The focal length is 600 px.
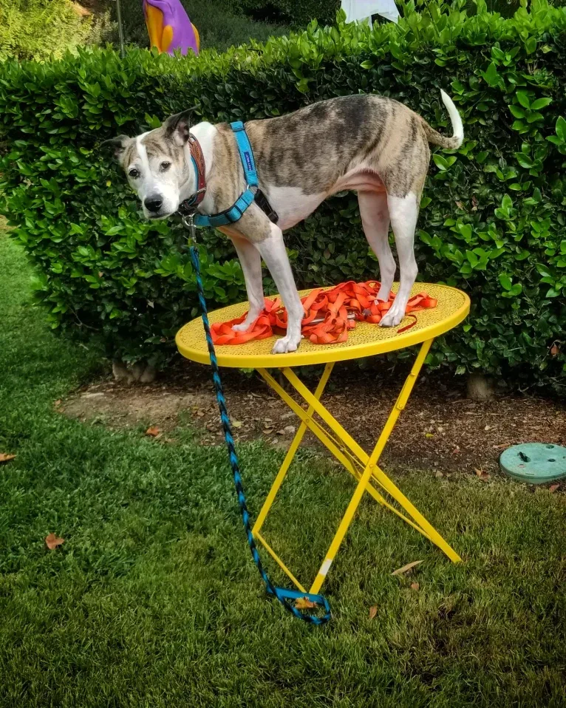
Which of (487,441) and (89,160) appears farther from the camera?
(89,160)

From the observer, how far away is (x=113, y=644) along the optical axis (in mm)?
2426

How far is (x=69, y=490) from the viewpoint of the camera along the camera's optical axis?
3.53 metres

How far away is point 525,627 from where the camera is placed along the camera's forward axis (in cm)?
233

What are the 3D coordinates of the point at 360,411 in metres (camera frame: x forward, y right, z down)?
(4.40, 0.57, 0.42)

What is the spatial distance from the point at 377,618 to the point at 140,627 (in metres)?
0.98

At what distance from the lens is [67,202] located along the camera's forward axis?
4652mm

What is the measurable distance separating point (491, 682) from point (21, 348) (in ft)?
16.8

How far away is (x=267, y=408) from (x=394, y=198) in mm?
2379

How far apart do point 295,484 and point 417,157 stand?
192 centimetres

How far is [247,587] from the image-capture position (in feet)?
8.87

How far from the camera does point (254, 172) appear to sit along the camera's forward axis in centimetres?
254

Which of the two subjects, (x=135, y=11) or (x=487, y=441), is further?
(x=135, y=11)

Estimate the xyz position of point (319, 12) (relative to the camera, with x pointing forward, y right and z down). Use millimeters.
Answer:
(18531, 1125, -10514)

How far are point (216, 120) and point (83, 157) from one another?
109 centimetres

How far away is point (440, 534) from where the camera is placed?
294 cm

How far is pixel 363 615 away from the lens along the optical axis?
2.46m

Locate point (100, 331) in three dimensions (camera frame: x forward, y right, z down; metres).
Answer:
(5.06, -1.54, -0.19)

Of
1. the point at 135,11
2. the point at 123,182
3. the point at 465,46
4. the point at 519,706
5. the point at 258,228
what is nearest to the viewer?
the point at 519,706

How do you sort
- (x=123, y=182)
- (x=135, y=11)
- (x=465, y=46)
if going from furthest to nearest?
(x=135, y=11) > (x=123, y=182) > (x=465, y=46)

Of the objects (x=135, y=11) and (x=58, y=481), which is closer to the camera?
(x=58, y=481)

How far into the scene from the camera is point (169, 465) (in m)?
3.77

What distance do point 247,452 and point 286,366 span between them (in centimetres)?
173
